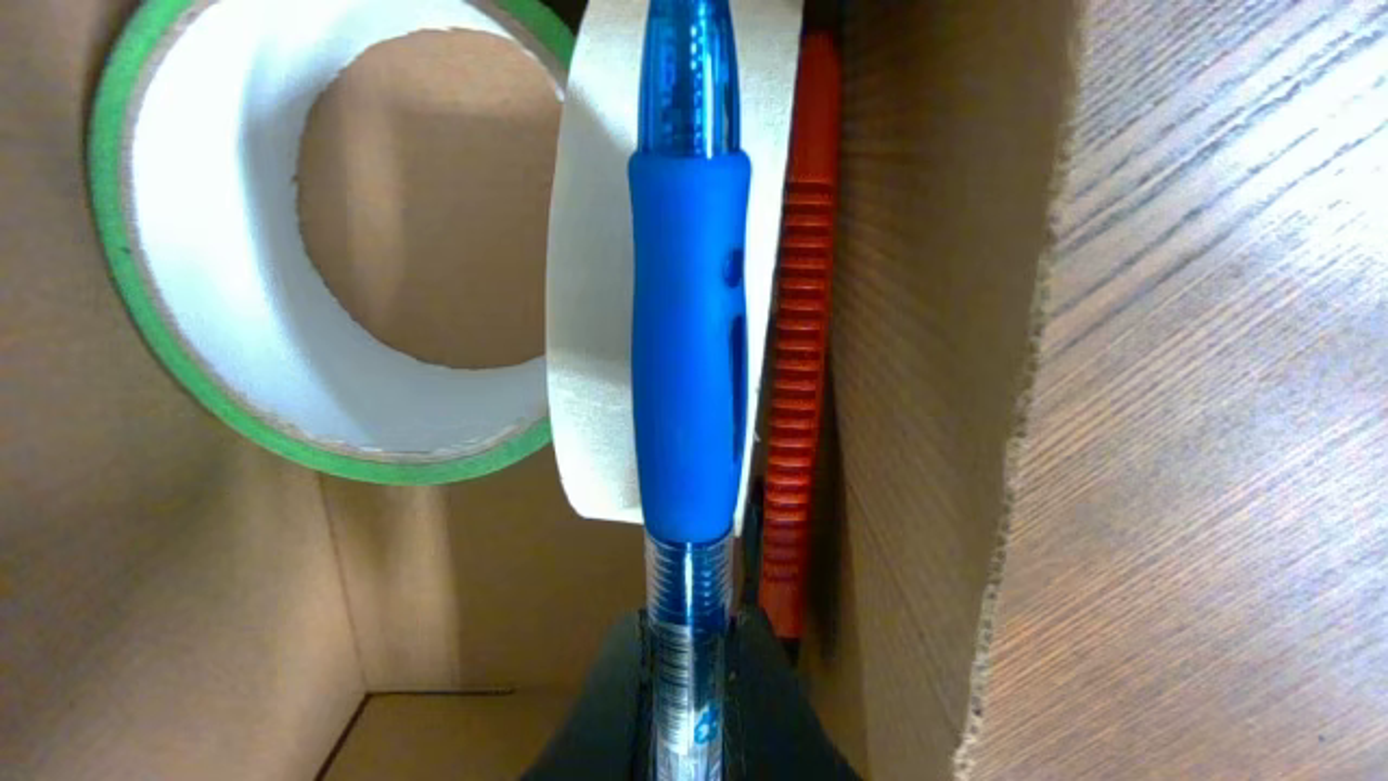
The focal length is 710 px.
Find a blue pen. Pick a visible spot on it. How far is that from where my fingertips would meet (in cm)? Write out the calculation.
Where the fingertips would meet: pixel (689, 641), depth ≈ 9.5 cm
Blue pen: pixel (690, 170), depth ≈ 6.5 cm
Ahead = object depth - fingertip depth = 6.5 - 9.5 = -3.0 cm
Right of the fingertips ≈ 0.0 cm
Down from the fingertips ≈ -5.4 cm
Distance = √(ahead² + right² + down²) = √((-3.0)² + 0.0² + (-5.4)²) = 6.2 cm
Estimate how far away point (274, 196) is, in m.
0.15
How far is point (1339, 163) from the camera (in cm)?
16.0
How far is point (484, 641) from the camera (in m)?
0.20
